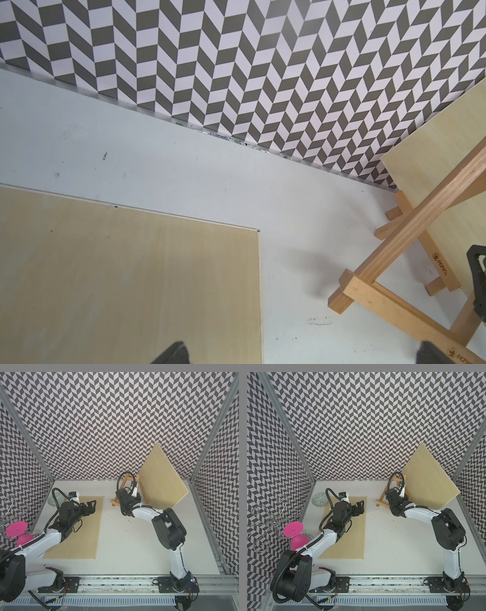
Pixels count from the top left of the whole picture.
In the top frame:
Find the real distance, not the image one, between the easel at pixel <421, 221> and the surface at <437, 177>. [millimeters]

~246 millimeters

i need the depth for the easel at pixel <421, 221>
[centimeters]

~22.9 centimeters

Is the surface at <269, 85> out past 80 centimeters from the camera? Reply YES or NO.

NO

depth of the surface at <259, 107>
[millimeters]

~437 millimeters

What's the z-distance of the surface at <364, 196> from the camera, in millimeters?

~505 millimeters

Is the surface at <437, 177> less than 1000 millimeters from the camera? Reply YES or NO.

YES

